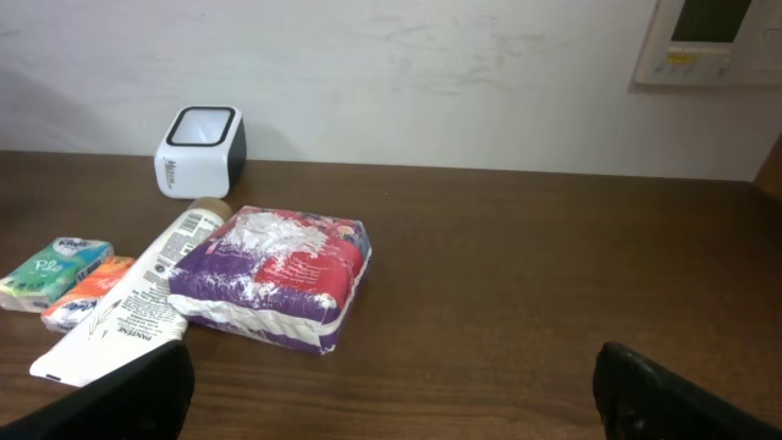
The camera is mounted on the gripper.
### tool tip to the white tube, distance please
It's 256 millimetres.

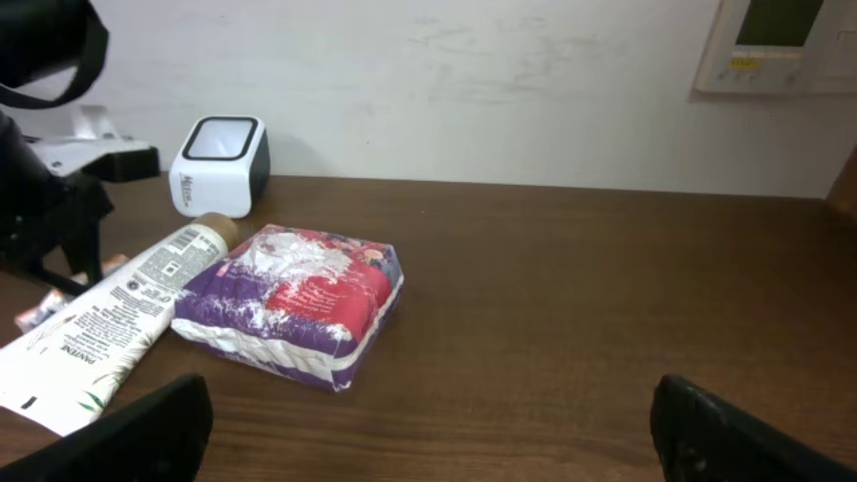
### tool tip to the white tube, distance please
It's 286 millimetres.

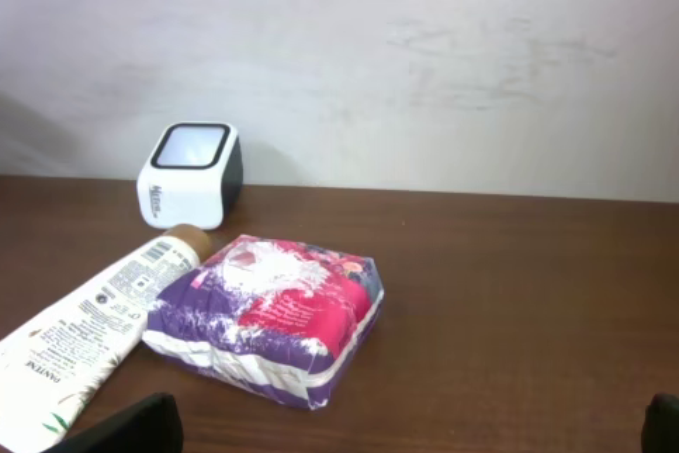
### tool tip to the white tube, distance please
It's 289 millimetres.

